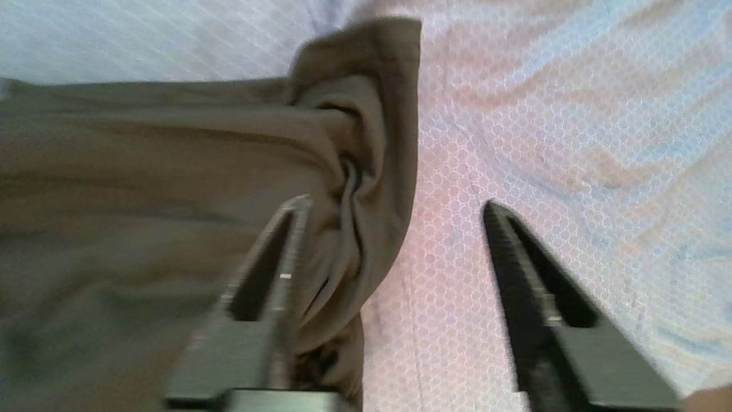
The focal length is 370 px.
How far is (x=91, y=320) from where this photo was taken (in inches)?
6.91

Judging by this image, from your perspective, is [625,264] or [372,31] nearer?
[372,31]

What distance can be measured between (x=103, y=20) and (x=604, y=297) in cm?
37.6

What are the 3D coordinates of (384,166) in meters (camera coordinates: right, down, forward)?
(0.008, -0.023, 0.200)

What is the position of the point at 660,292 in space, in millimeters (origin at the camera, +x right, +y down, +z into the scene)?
(246, 70, 307)

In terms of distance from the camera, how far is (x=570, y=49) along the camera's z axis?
0.253 metres

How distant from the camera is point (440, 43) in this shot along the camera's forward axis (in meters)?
0.226

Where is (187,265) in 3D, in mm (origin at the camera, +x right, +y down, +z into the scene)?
(-91, 28, 182)

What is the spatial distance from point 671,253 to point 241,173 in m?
0.344

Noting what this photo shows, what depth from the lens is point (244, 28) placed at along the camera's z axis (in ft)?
0.638

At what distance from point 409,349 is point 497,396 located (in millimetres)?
85

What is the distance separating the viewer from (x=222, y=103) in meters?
0.190

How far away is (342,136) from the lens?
0.192m

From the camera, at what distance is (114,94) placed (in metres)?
0.178

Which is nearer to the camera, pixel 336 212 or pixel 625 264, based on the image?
pixel 336 212

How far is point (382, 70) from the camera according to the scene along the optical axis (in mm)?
191

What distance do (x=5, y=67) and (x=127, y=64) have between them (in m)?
0.048

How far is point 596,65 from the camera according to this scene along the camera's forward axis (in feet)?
0.852

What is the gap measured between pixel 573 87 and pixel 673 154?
0.111m

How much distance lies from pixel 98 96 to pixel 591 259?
1.092 ft

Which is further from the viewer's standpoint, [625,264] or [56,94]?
[625,264]
